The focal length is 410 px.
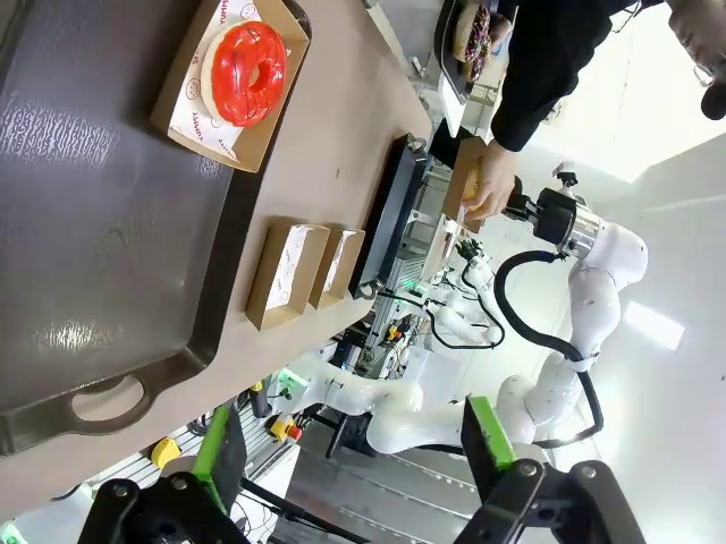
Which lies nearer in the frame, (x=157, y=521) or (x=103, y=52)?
(x=157, y=521)

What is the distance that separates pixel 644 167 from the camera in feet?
11.996

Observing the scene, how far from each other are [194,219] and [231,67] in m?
0.145

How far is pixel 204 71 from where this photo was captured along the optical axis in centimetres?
26.6

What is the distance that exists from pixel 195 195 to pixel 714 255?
9.856ft

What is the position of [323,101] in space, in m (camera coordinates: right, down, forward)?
(-0.050, -0.229, 0.501)

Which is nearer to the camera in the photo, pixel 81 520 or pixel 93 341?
pixel 93 341

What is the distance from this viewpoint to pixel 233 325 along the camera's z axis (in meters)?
0.500

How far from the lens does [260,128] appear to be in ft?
1.165

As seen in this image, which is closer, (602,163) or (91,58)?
(91,58)

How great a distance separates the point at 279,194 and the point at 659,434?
2740mm

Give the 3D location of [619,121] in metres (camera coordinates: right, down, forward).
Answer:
(3.009, -1.817, 3.898)

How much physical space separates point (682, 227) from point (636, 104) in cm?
218.4

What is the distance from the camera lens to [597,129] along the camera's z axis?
4039 mm

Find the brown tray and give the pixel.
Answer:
(103,227)

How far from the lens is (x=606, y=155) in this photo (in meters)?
4.005

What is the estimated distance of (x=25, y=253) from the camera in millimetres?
197

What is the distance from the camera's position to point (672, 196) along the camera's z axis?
2.797 m
